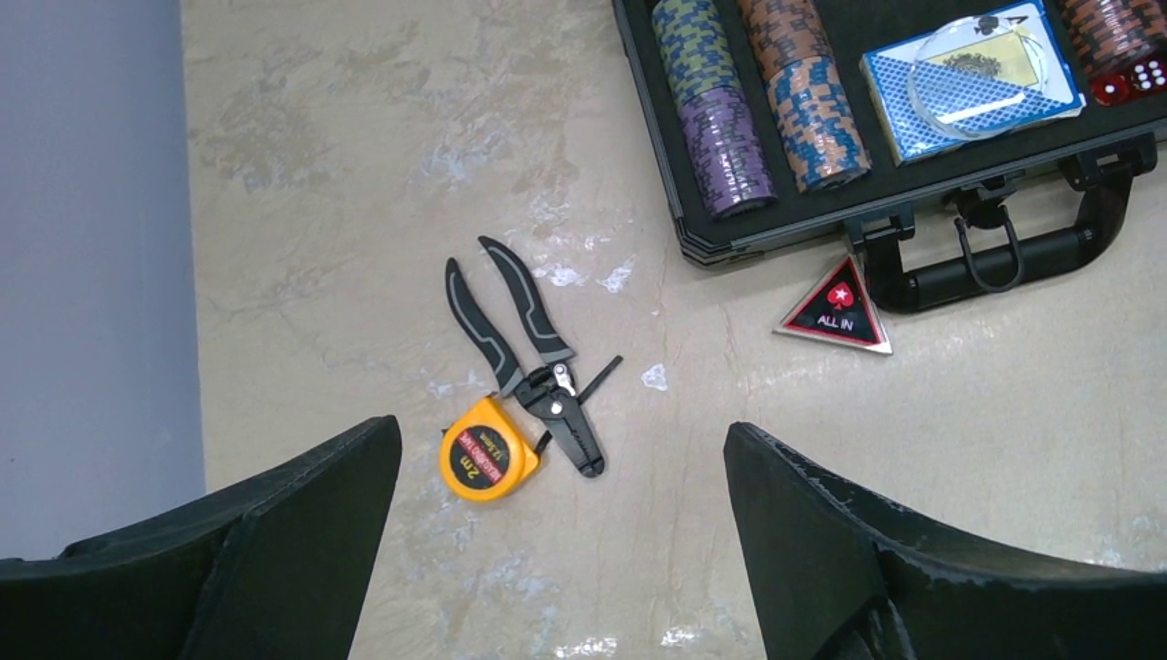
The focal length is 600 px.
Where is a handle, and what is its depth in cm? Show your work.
Location: (552, 349)
Opposite edges: (493, 240), (560, 360)
Size in the image = sqrt((560 - 493)^2 + (360 - 240)^2) = 137 px
Actual size ≈ 9.5 cm
Distance from the camera = focal length * actual size / size in the image = 600 * 9.5 / 137 = 41.6 cm
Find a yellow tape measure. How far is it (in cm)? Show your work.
Location: (487, 459)
Opposite edges: (446, 483), (517, 429)
Size in the image = sqrt((517 - 446)^2 + (483 - 429)^2) = 89 px
Actual size ≈ 5.8 cm
Distance from the camera = focal length * actual size / size in the image = 600 * 5.8 / 89 = 39.1 cm
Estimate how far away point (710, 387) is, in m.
0.38
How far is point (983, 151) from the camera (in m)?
0.31
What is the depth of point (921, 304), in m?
0.34
